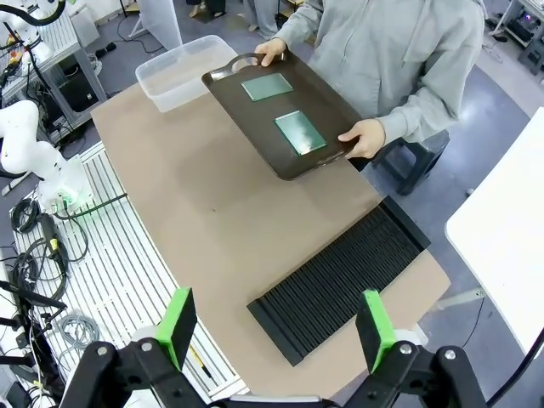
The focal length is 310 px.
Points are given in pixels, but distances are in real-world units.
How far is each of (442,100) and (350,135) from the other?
10.22 inches

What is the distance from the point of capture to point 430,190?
6.003 feet

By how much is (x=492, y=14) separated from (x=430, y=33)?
4.526 m

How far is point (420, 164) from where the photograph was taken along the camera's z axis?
1570 mm

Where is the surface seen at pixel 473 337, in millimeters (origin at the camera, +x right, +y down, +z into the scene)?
(1243, 759, 1474)

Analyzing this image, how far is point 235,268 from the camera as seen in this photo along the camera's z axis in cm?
75.5

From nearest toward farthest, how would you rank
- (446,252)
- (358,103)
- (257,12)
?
1. (358,103)
2. (446,252)
3. (257,12)

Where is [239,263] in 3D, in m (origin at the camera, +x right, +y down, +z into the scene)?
(-0.082, 0.127, 0.759)

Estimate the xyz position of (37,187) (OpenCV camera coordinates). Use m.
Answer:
(-0.851, -0.095, 0.874)

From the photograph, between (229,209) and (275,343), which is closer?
(275,343)

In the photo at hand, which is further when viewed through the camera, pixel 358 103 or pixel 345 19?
pixel 358 103

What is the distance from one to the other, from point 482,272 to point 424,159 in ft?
3.057

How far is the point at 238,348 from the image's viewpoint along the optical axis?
2.227 feet

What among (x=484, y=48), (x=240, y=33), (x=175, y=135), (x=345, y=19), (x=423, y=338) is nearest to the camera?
(x=345, y=19)

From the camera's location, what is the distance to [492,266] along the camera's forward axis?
2.483ft

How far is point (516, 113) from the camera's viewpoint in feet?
7.107

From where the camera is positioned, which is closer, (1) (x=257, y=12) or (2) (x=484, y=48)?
(1) (x=257, y=12)

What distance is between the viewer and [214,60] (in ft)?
3.411

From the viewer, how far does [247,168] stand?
86.3 cm

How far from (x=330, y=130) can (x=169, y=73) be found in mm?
675

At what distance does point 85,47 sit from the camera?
92.48 inches

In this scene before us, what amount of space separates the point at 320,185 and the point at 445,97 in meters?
0.417

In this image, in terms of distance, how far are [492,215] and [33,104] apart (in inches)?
59.50
